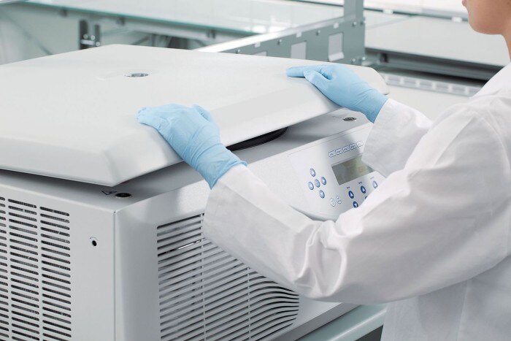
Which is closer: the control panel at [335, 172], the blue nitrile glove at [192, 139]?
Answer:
blue nitrile glove
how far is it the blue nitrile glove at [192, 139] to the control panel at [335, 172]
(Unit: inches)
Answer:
14.1
